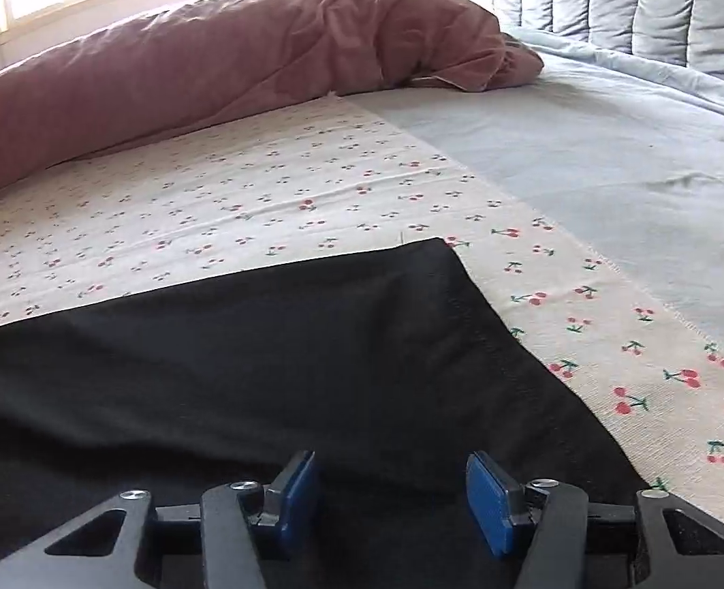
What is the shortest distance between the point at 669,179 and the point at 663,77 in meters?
0.455

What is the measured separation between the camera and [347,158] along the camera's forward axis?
434mm

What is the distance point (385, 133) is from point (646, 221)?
275 mm

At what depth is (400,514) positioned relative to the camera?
0.401 ft

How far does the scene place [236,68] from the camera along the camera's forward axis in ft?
2.051

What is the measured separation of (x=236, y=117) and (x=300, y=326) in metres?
0.516

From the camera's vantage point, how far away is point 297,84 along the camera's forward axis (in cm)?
65.5

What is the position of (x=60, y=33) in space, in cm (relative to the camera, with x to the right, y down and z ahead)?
(-139.6, -123.4, 182.0)

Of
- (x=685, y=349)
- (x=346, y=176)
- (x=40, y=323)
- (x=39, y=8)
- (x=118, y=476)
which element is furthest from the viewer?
(x=39, y=8)

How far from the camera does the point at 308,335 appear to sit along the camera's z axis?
212 millimetres

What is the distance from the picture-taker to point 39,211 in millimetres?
460

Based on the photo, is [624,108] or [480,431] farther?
[624,108]

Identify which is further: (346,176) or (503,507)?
(346,176)

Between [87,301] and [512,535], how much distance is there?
10.51 inches

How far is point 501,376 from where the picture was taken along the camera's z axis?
0.176 m

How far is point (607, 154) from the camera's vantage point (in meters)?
0.404

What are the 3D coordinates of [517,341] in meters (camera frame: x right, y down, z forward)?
(0.063, 0.018, 0.197)
